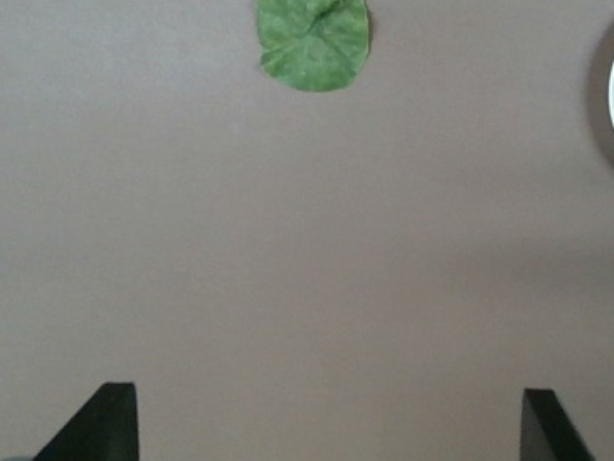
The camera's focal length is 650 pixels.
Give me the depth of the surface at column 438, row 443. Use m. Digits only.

0.658

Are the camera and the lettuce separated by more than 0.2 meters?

yes

